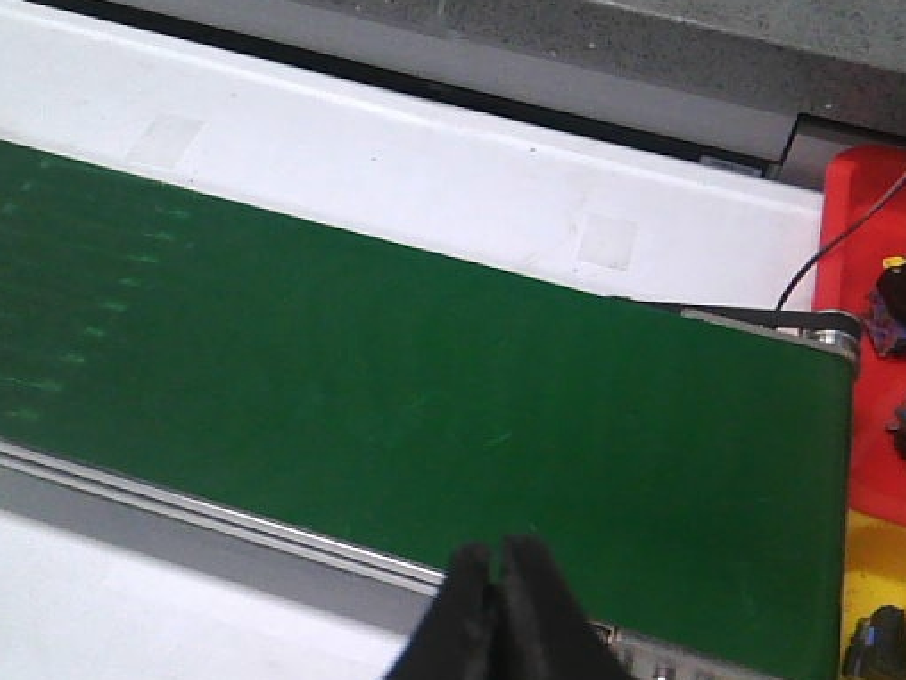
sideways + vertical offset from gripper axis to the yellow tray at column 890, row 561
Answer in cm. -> right by 17.0, down by 14.3
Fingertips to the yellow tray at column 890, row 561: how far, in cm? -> 32.5
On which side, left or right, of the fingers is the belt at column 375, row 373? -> left
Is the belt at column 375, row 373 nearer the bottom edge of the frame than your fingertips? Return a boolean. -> False
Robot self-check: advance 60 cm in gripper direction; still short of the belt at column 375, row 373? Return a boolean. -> False
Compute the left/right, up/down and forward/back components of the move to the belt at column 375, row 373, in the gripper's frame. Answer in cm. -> left by 5.3, down by 5.7, forward by 23.8
